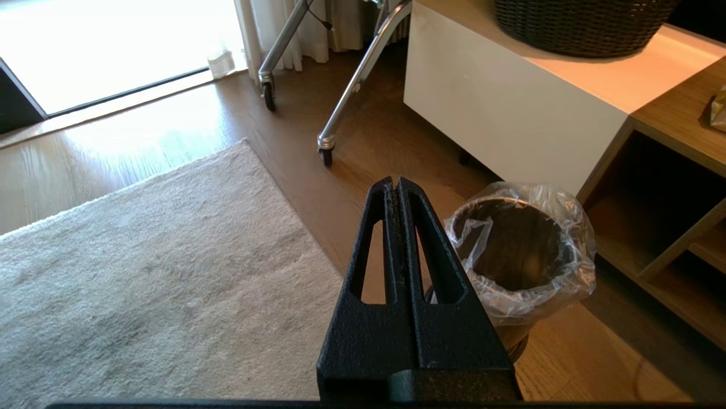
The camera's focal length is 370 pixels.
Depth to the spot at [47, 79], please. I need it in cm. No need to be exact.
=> 135 cm.
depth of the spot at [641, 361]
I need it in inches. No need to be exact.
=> 30 in.
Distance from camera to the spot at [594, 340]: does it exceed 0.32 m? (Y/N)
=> Y.
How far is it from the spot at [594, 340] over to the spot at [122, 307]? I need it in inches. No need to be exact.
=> 42 in.
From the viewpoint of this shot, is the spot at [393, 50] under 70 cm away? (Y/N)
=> N.
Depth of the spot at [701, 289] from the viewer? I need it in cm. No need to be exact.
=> 72 cm.
